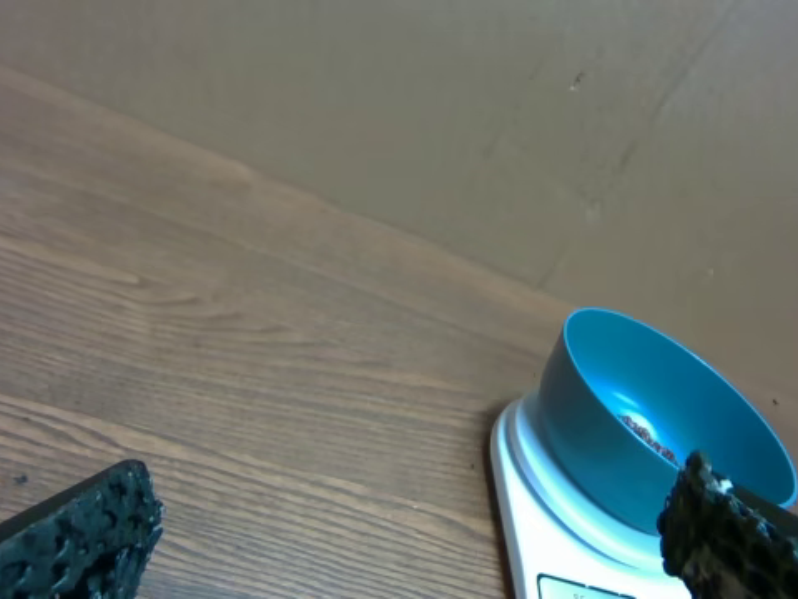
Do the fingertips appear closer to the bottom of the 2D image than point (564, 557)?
No.
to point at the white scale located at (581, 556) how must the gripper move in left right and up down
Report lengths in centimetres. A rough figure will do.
Translate 9 cm right and 20 cm down.
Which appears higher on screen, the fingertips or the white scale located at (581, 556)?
In the frame, the fingertips appear higher than the white scale located at (581, 556).
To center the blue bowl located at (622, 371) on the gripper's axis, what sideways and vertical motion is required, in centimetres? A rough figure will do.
Move the gripper 16 cm right and 17 cm down.
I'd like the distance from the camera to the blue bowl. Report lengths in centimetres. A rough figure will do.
Maybe 43 cm.
